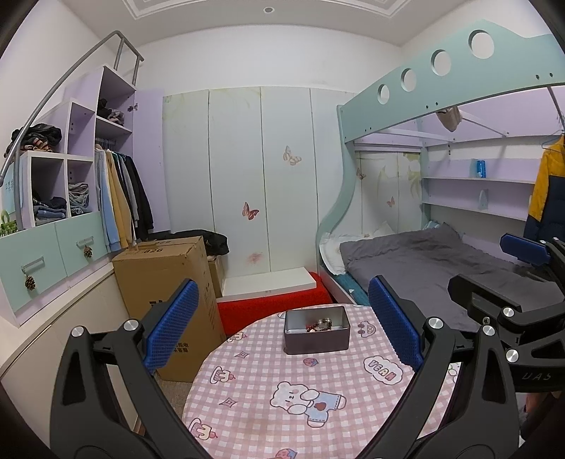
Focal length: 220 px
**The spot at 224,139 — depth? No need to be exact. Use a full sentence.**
The camera sees the spot at 224,139 at a depth of 1.5 meters.

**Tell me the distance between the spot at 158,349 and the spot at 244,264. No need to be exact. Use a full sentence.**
The 3D distance between the spot at 158,349 and the spot at 244,264 comes to 1.6 meters.

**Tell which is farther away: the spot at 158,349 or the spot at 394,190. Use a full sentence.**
When the spot at 158,349 and the spot at 394,190 are compared by camera distance, the farther is the spot at 394,190.

